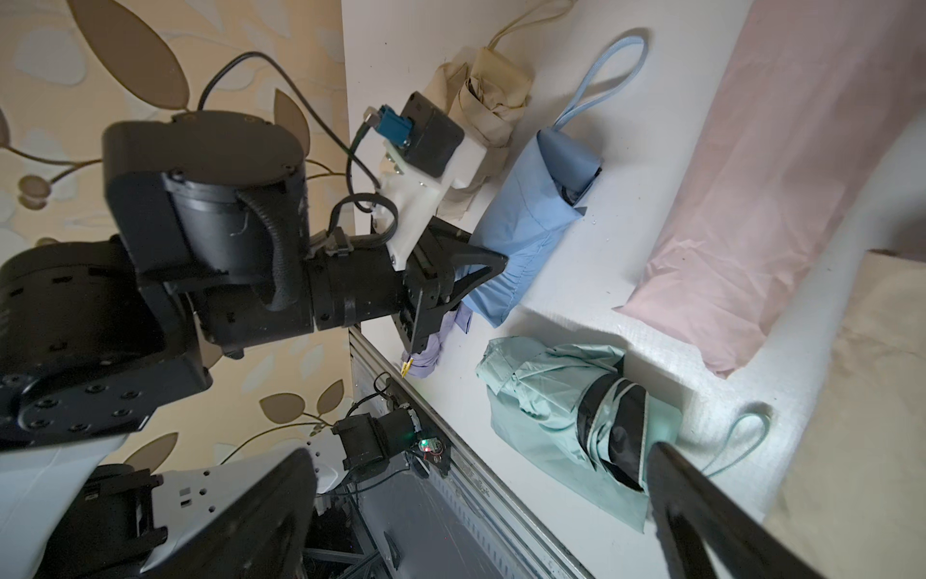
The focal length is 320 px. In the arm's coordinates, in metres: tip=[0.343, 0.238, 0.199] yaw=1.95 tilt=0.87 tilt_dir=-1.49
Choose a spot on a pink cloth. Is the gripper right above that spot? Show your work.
Pink cloth: at (821, 93)
Going straight down, the gripper lands at: (665, 334)
Gap right in the picture ≈ 0.045 m
Gap up in the picture ≈ 0.112 m
Picture right, in the arm's axes = (cos(yaw), sin(yaw)) = (cos(1.95), sin(1.95)) = (-0.370, 0.929)
Picture up, in the arm's axes = (-sin(yaw), cos(yaw)) = (-0.929, -0.370)
Move = gap right × picture right + gap up × picture up = 0.045 × (-0.370, 0.929) + 0.112 × (-0.929, -0.370) = (-0.121, 0.000) m
Goal = tip + move = (0.343, 0.238) + (-0.121, 0.000) = (0.222, 0.238) m
Distance to move = √((-0.121)² + 0.000²) = 0.121 m
Lined up (within 0.02 m)? 0.121 ≥ 0.02, so no
